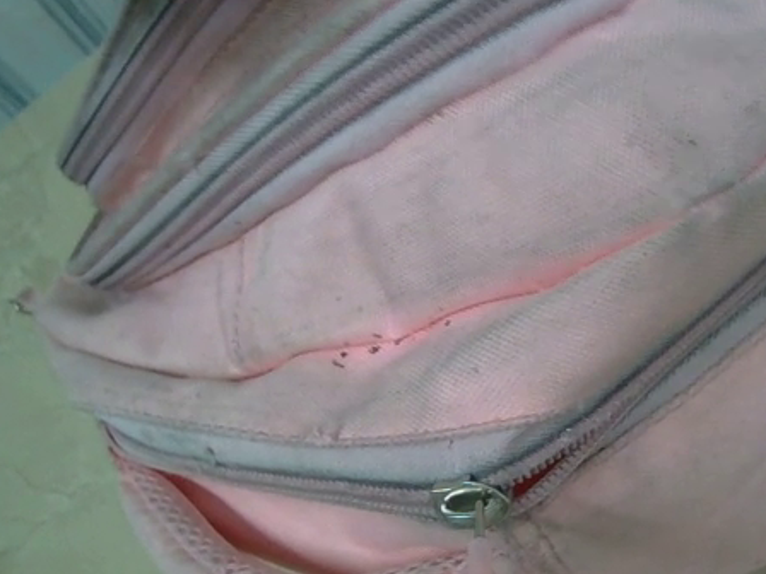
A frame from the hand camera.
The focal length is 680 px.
the metal zipper slider at pixel column 455, row 497 aperture needed (m) = 0.012
the metal zipper slider at pixel column 455, row 497 observed depth (m) = 0.110
range to the soft pink fabric backpack at pixel column 577, row 257 (m) = 0.106
